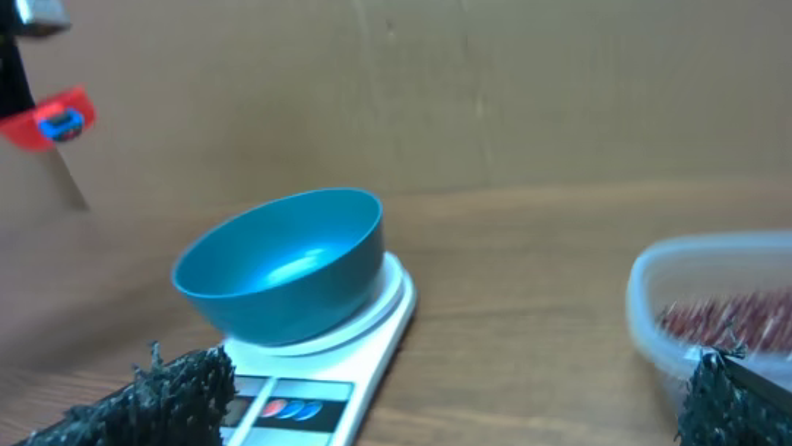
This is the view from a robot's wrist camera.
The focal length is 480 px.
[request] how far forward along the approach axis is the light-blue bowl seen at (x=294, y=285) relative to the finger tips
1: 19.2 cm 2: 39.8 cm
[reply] 1: 19.2 cm
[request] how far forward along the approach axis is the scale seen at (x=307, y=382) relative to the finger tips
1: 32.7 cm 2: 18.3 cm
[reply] 2: 18.3 cm
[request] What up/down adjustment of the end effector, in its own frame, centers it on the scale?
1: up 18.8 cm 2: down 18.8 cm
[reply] 2: down 18.8 cm
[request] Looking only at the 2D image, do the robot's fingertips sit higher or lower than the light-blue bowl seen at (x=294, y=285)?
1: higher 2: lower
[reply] 2: lower
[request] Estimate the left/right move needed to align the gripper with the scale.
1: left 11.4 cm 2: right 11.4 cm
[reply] 1: left 11.4 cm
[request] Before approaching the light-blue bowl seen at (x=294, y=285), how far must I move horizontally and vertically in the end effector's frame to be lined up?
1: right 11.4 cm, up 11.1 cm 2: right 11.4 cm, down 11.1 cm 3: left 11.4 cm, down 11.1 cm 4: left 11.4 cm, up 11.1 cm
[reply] 3: left 11.4 cm, down 11.1 cm
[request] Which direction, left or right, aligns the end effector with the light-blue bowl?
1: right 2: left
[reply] 2: left
